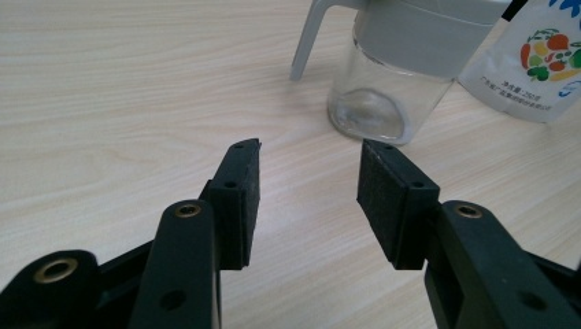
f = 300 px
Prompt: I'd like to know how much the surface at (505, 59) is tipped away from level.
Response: approximately 88 deg

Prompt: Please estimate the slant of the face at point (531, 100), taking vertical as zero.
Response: approximately 8 deg

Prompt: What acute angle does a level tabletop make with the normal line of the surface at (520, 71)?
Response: approximately 4 deg

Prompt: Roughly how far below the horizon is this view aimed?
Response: approximately 49 deg

